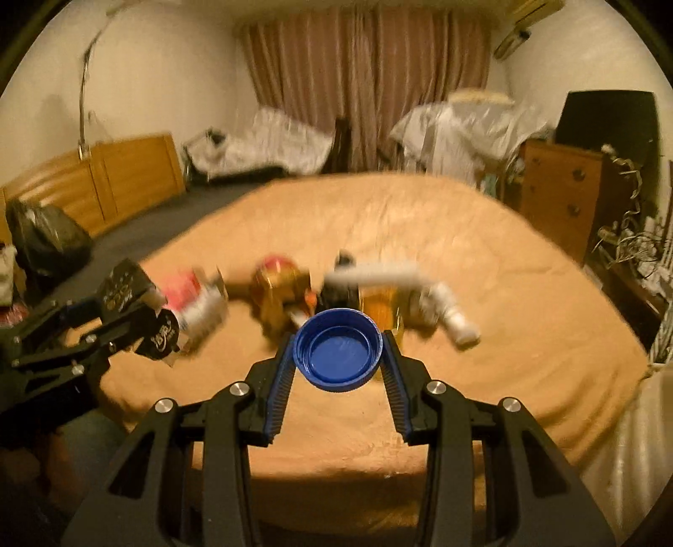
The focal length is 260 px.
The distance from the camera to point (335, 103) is 7 ft.
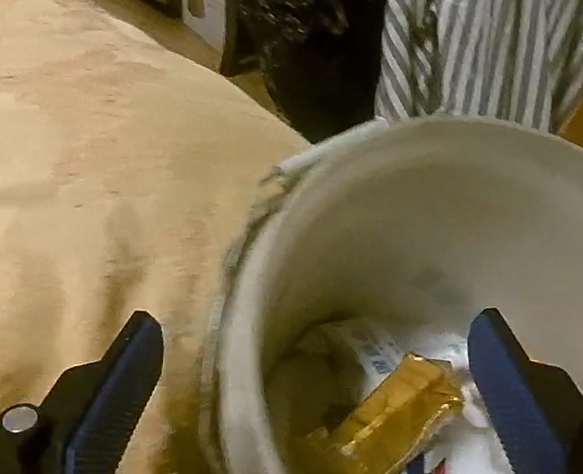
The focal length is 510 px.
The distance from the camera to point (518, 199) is 1 ft.
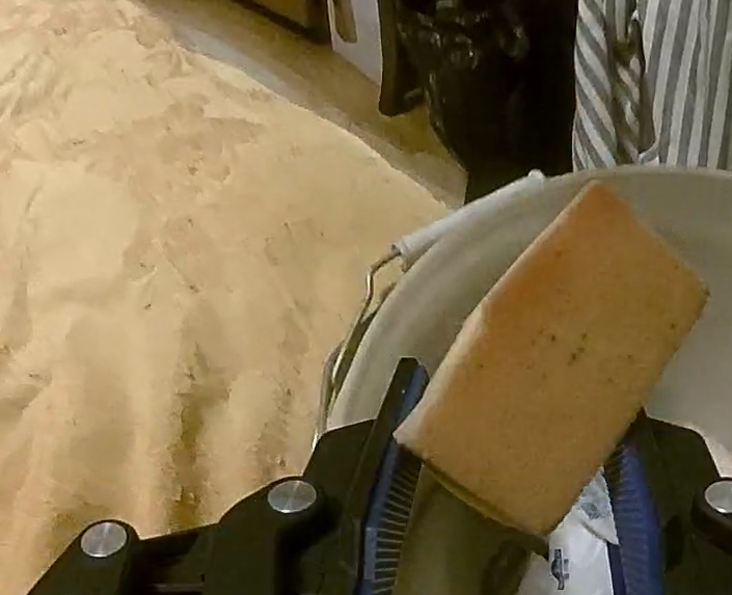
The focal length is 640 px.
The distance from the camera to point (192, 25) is 4 ft.
